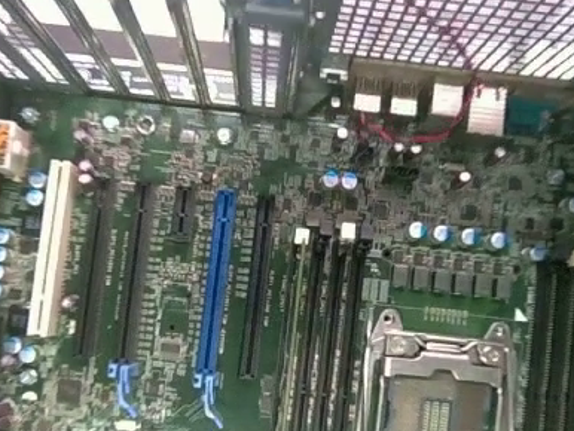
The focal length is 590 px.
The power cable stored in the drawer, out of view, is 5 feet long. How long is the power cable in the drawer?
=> The power cable in the drawer is 5 feet long.
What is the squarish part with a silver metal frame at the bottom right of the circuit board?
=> A processor socket
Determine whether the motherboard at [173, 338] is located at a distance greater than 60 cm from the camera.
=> no
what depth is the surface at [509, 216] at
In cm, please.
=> 30.4 cm
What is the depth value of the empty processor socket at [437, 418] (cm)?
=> 28.4 cm
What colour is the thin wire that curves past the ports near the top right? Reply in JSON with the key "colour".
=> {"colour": "red"}
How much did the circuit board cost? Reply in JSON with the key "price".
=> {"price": "can't tell from the photo"}
